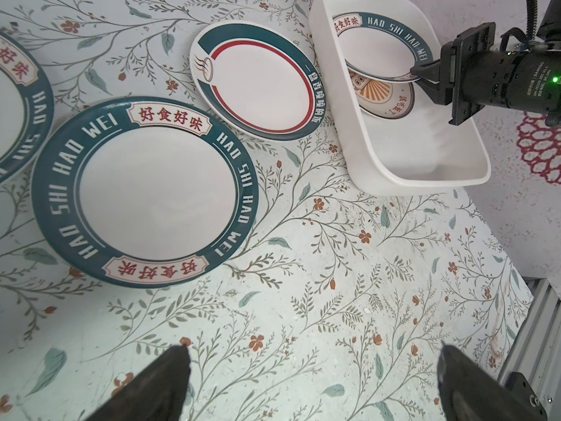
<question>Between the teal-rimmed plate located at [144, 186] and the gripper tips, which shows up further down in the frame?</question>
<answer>the gripper tips</answer>
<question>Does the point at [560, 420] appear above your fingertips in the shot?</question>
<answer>no</answer>
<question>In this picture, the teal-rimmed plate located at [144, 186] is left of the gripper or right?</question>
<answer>left</answer>
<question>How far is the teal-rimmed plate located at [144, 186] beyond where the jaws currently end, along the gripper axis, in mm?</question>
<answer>171</answer>
